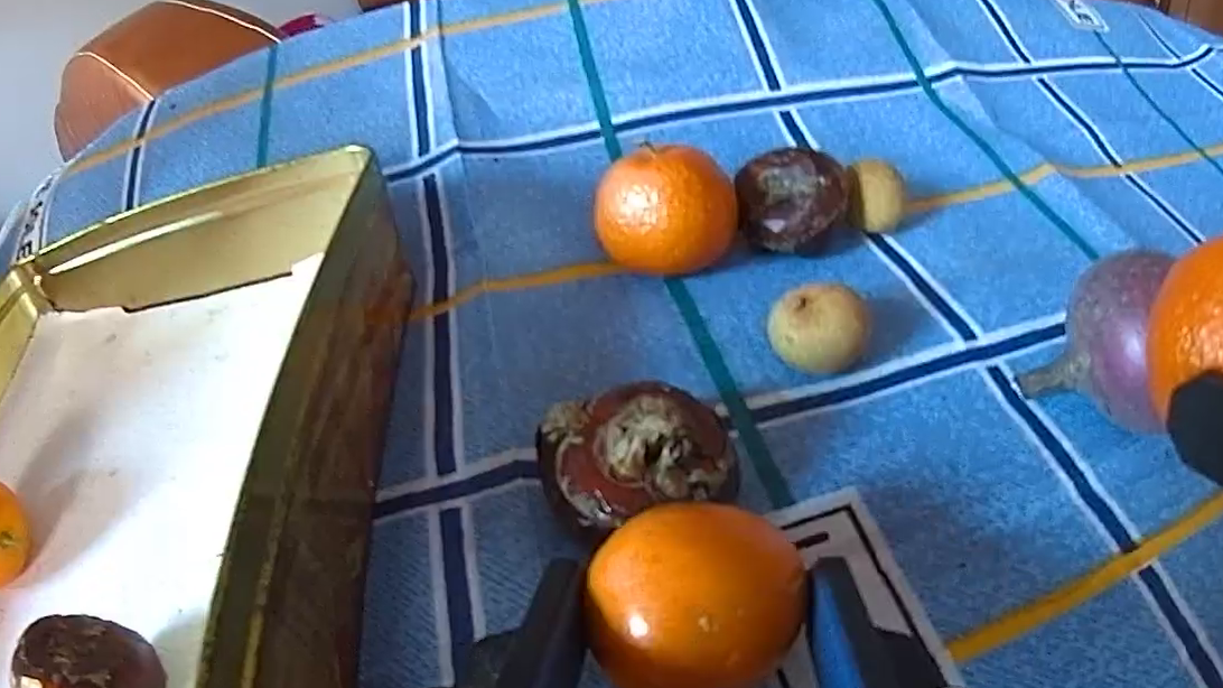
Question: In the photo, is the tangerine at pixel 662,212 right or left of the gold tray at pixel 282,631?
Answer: Right.

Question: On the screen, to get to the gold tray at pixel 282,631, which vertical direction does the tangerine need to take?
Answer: Down.

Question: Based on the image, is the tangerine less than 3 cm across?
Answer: No.

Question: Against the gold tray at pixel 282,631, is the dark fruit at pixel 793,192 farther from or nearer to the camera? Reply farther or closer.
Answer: Farther.

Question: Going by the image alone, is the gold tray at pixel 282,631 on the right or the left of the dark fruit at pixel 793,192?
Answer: Left.

